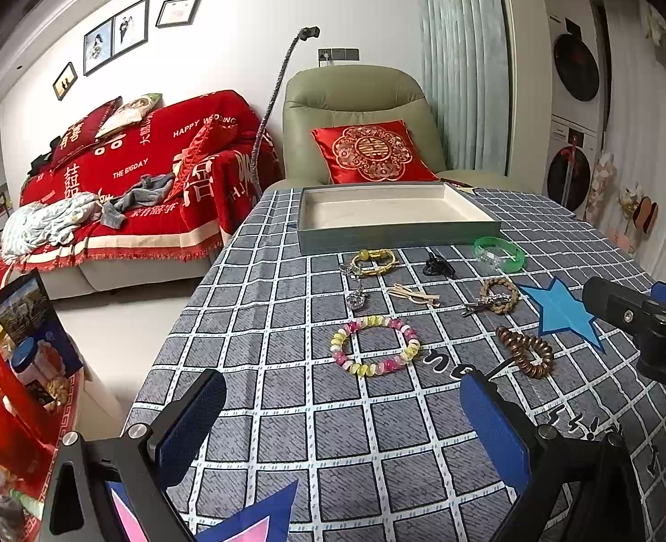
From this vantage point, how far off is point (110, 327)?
1.078 metres.
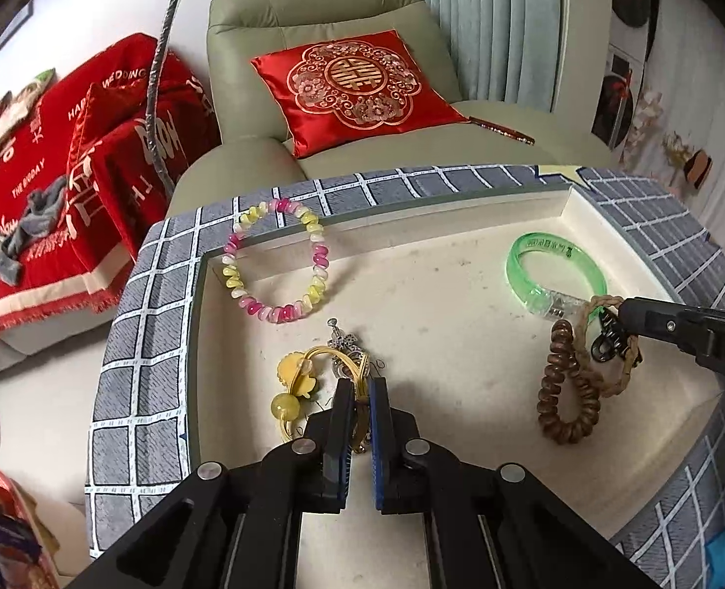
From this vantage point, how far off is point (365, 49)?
0.591 metres.
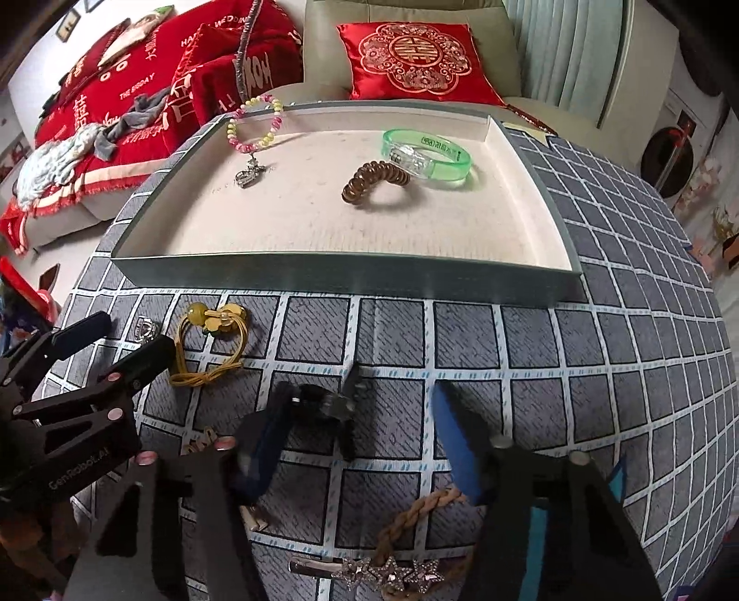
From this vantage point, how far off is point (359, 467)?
0.110 metres.
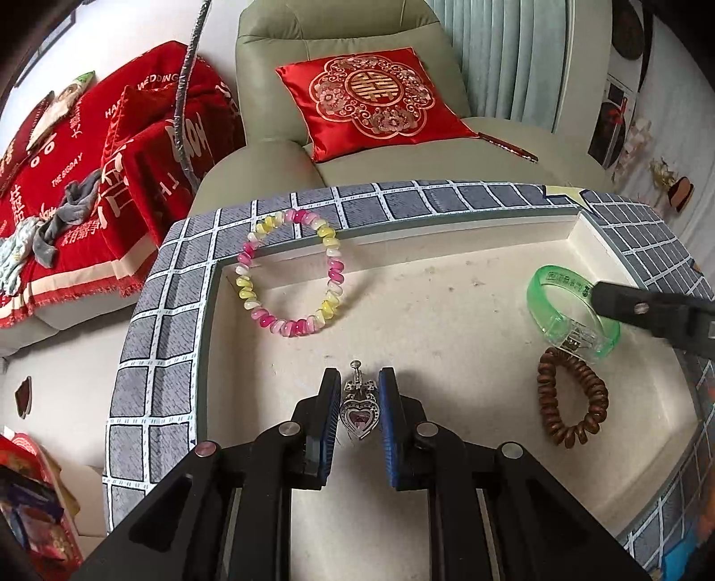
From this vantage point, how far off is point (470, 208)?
0.232 metres.
